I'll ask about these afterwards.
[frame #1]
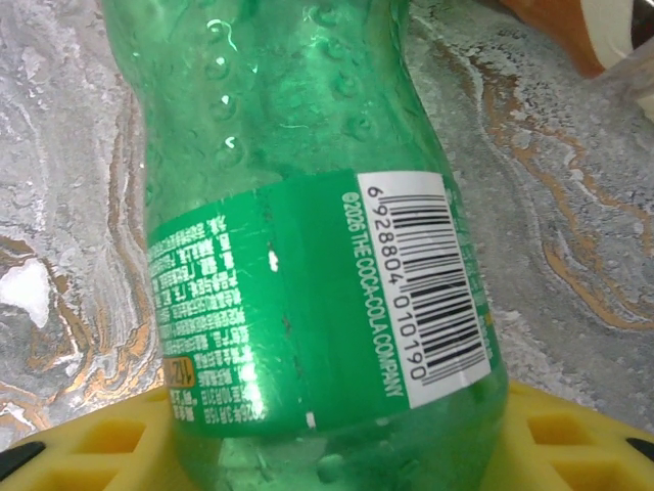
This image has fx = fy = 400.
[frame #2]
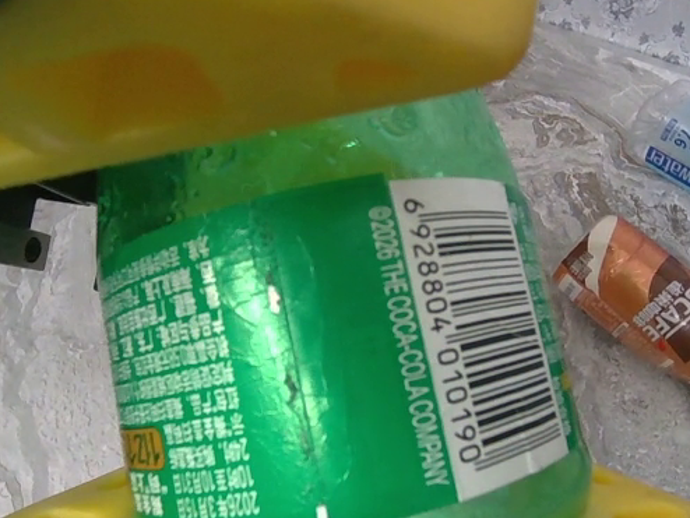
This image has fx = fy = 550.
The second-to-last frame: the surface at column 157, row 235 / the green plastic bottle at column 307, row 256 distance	0.026 m
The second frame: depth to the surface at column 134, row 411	0.063 m
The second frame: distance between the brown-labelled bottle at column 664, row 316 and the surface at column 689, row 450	0.079 m
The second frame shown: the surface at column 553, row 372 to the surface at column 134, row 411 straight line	0.051 m
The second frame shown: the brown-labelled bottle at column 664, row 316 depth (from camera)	0.303 m
